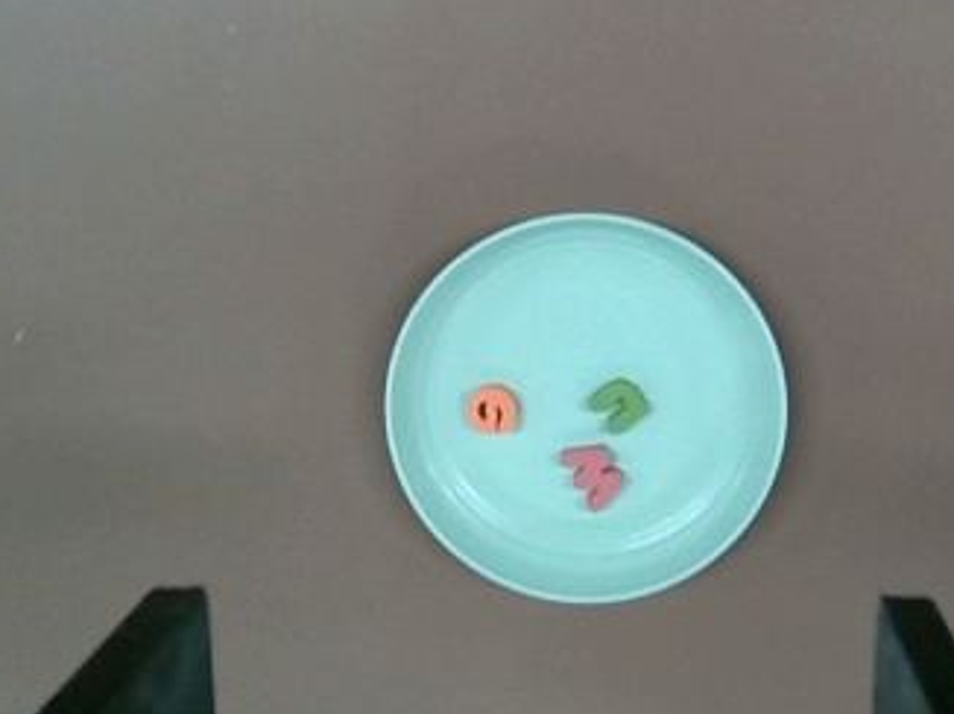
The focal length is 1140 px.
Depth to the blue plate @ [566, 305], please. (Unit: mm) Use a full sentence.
The camera's distance to the blue plate comes out to 572mm.
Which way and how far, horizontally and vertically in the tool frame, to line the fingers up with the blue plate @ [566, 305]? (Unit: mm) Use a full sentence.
Shift 16mm to the left and 36mm down.
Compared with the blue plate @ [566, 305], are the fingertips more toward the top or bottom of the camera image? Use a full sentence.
The fingertips are closer to the bottom edge than the blue plate @ [566, 305].
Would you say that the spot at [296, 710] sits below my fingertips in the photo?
Yes.
